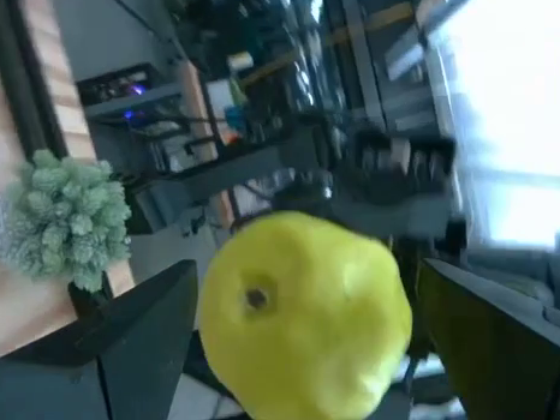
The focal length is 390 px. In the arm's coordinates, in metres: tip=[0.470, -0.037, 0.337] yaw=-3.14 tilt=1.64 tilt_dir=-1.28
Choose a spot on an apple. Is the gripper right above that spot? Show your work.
Apple: at (305, 312)
Where the gripper would land: (238, 294)
Offset right in the picture ~ 0.005 m
Offset up in the picture ~ -0.012 m
Picture right, in the arm's axes = (cos(yaw), sin(yaw)) = (cos(-3.14), sin(-3.14)) = (-1.000, -0.002)
Picture up, in the arm's axes = (-sin(yaw), cos(yaw)) = (0.002, -1.000)
Move = offset right * picture right + offset up * picture up = 0.005 * (-1.000, -0.002) + (-0.012) * (0.002, -1.000) = (-0.005, 0.012) m
Target = tip + move = (0.470, -0.037) + (-0.005, 0.012) = (0.465, -0.025) m
Length of the move = sqrt((-0.005)**2 + 0.012**2) = 0.013 m
Lined up (within 0.02 m)? 0.013 < 0.02, so yes
